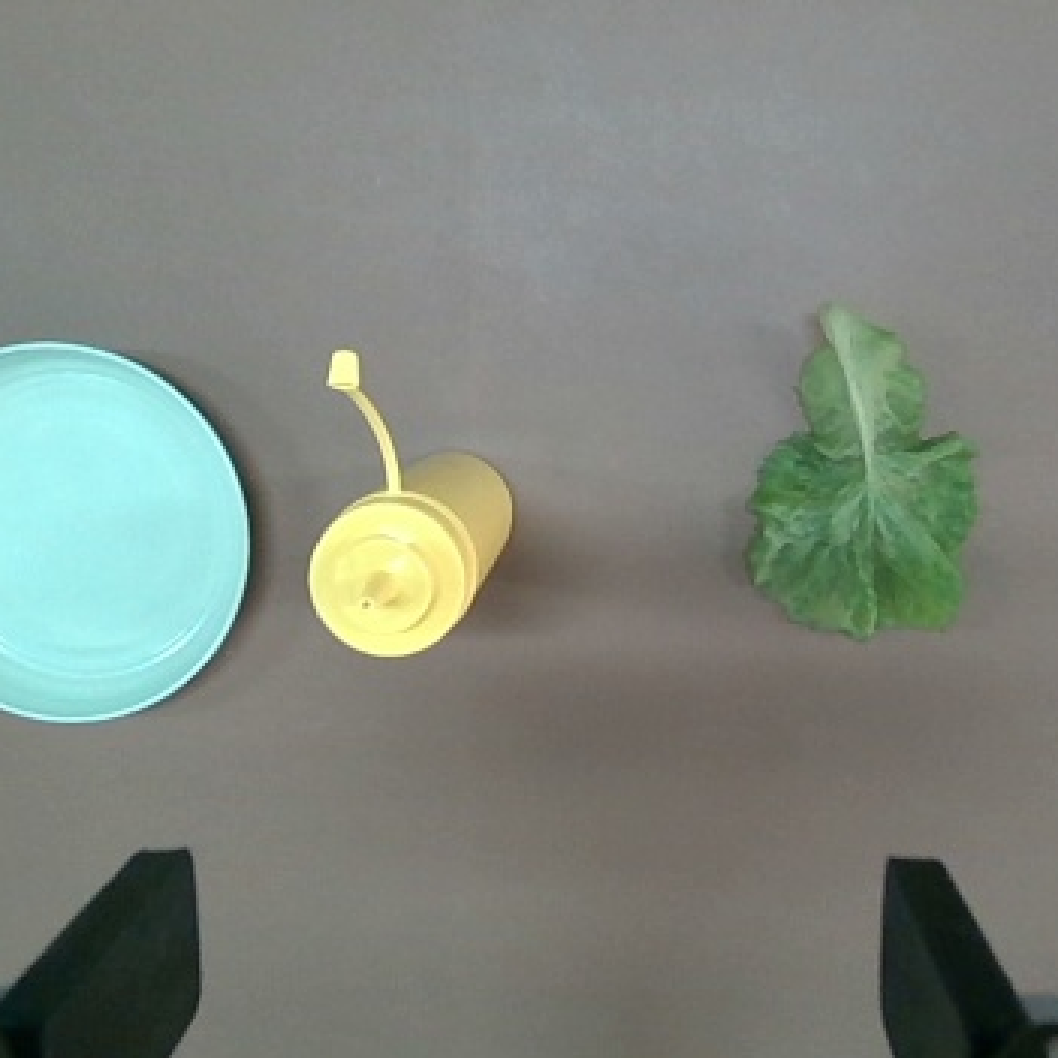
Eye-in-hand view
which is smaller irl, the plate near [61, 547] or the lettuce Answer: the lettuce
In the wrist camera's frame, what's the left/right, up/down and forward/back translation from the yellow squeeze bottle near [402, 562] to the lettuce near [866, 504]? No need to be exact. Answer: right: 21 centimeters, up: 2 centimeters, forward: 15 centimeters
Across the image, toward the plate near [61, 547], which way does the yellow squeeze bottle need to go? Left or right? Answer: left
